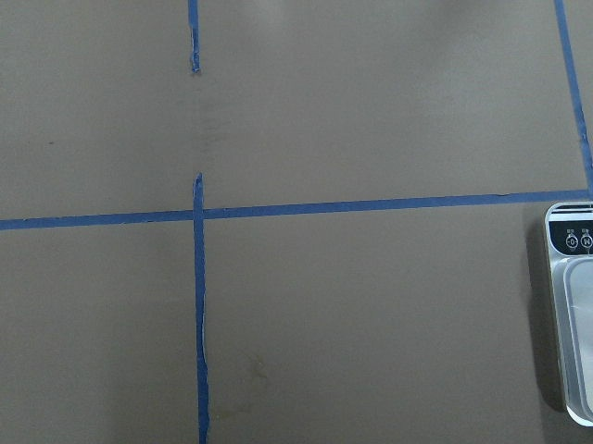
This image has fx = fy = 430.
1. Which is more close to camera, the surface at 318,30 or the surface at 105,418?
The surface at 105,418
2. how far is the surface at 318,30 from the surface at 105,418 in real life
0.433 m
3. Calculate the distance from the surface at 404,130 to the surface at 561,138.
0.165 m
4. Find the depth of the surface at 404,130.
0.440 m
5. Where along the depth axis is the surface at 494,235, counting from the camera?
0.427 m
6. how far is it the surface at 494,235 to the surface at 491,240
0.006 m
